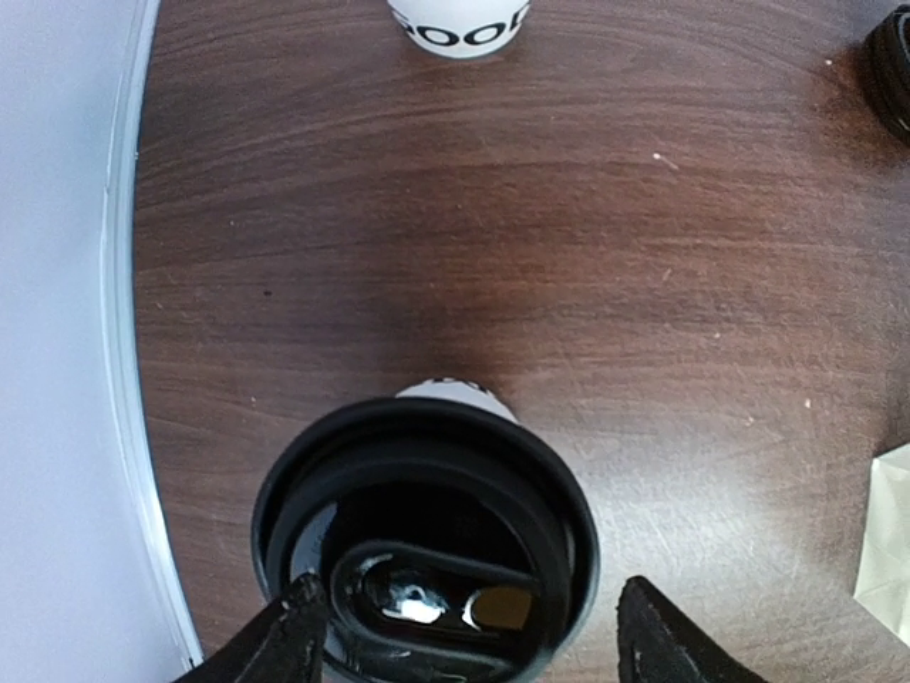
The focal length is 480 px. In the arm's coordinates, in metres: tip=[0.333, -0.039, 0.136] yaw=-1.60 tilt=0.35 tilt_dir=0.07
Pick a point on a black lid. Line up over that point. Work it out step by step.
Black lid: pixel (444, 527)
Going straight down, the gripper lands at: (473, 594)
Error right in the image ≈ -0.006 m
Error up in the image ≈ 0.017 m
Image right, in the arm's axes = (cos(yaw), sin(yaw)) = (cos(-1.60), sin(-1.60)) = (-0.029, -1.000)
Image up, in the arm's axes = (-sin(yaw), cos(yaw)) = (1.000, -0.029)
Move = error right × image right + error up × image up = -0.006 × (-0.029, -1.000) + 0.017 × (1.000, -0.029) = (0.017, 0.006) m
Goal = tip + move = (0.333, -0.039) + (0.017, 0.006) = (0.350, -0.033) m
Distance to move = √(0.017² + 0.006²) = 0.018 m
Already lined up (within 0.02 m)? 0.018 < 0.02, so yes
